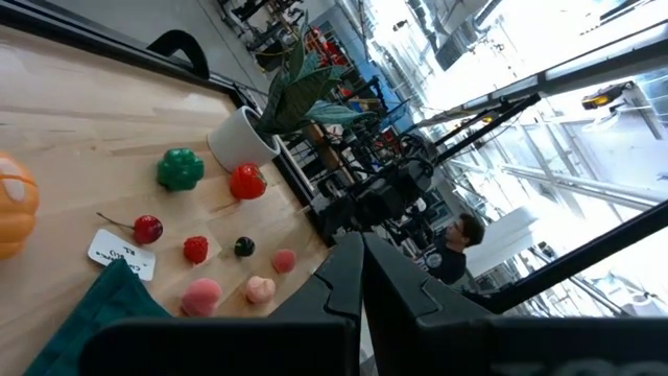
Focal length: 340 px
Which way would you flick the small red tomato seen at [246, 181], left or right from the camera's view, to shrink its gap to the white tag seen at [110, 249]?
left
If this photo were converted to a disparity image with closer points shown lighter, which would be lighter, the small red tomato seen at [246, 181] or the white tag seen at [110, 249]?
the white tag
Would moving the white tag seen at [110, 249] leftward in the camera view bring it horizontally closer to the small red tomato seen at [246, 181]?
no
